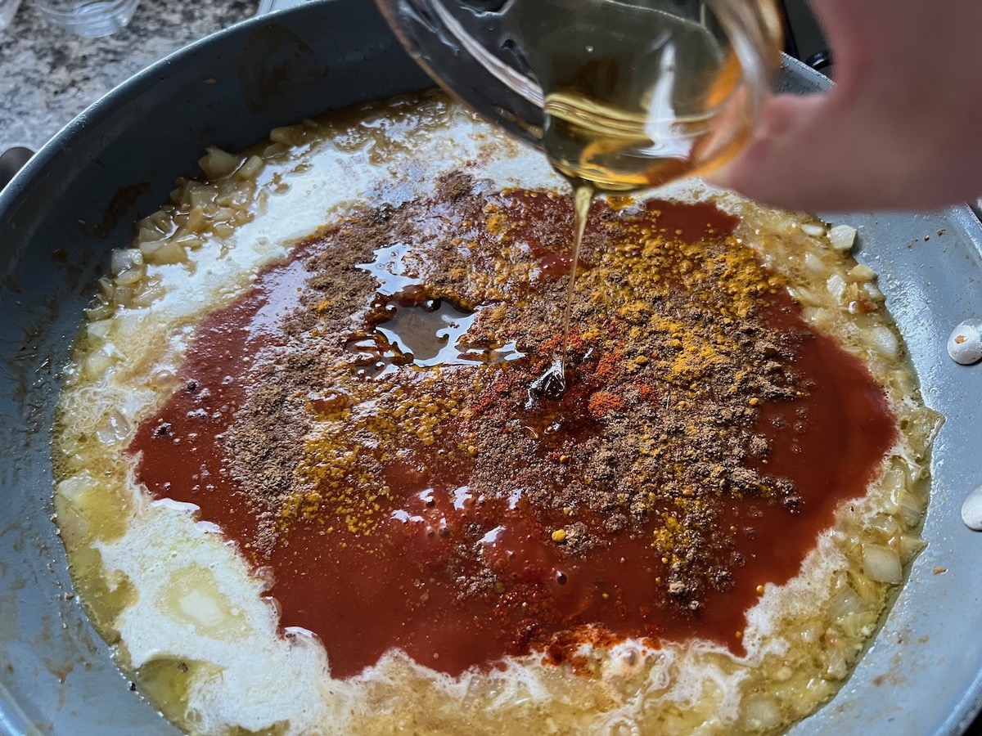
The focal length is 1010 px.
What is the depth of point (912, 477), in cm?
29.7
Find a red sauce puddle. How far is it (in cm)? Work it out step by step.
Position in the image: (519, 533)
Edge pixels: (153, 491), (860, 491)
Span in the image = 860 − 153 = 707 px
Real span ≈ 20.0 cm
Depth = focal length × real span ÷ span in the image = 1010 × 20.0 ÷ 707 = 28.6 cm
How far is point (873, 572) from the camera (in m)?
0.28
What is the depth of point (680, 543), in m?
0.28
